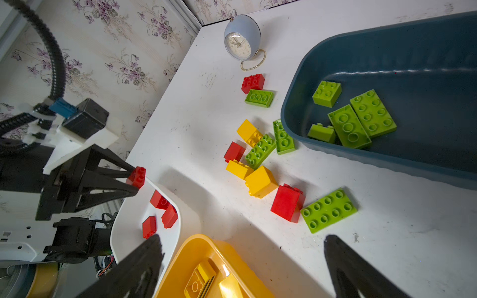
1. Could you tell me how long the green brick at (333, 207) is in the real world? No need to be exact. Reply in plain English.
I'd guess 0.06 m.
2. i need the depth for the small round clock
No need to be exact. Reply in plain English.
Approximately 0.37 m.
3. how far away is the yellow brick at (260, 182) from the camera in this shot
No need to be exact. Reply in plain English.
Around 0.27 m.
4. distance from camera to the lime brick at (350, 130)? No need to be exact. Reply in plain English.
Around 0.24 m.
